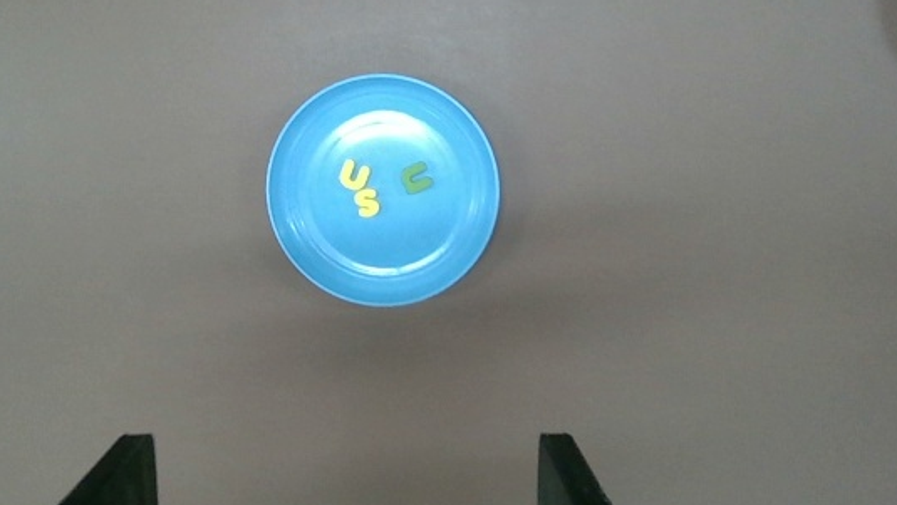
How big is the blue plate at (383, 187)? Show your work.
Physical size ~ 19.6 cm
Edge pixels: (267, 189), (498, 189)
Size in pixels = 498 - 267 = 231 px
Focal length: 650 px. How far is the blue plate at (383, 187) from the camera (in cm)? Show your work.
Distance from the camera = focal length * physical size / size in pixels = 650 * 19.6 / 231 = 55.2 cm
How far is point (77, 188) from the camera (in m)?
0.585
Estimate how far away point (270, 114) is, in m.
0.568
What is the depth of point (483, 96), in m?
0.556
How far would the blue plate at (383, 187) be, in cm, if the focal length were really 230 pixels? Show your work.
Distance from the camera = focal length * physical size / size in pixels = 230 * 19.6 / 231 = 19.5 cm
